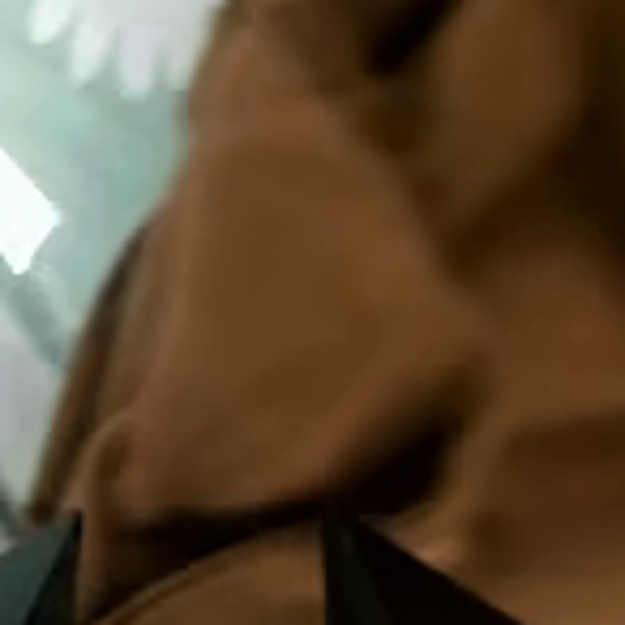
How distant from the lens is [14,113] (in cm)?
33.3

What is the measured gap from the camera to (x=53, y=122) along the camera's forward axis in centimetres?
32.6

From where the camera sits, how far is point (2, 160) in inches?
13.34

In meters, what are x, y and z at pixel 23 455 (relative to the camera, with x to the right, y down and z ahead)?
(-0.109, 0.054, 0.361)

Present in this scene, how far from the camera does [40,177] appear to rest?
1.093ft

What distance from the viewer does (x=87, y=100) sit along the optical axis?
1.048 ft

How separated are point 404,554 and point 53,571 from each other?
0.197 ft

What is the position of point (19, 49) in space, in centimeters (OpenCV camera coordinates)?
(-9.9, -9.0, 32.7)

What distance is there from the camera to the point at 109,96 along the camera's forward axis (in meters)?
0.315

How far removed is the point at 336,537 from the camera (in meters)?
0.181

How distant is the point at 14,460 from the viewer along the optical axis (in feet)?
1.192

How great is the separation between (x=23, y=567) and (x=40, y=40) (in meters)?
0.217

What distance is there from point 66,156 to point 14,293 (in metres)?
0.056

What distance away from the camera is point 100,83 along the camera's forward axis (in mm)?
316

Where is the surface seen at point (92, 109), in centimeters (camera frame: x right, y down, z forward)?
(-7.2, -6.7, 31.9)
